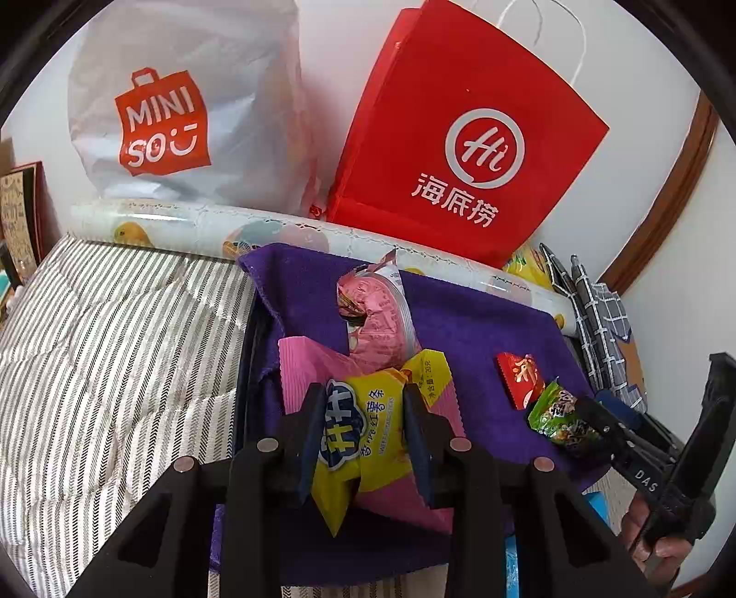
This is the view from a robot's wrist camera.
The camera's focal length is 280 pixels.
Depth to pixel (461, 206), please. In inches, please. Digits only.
10.2
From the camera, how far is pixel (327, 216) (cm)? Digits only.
28.9
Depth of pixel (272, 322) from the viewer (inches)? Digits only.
6.6
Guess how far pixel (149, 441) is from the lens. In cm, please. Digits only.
11.4
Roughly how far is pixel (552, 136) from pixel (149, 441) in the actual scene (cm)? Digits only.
40.0
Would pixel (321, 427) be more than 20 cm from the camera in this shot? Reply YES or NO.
NO
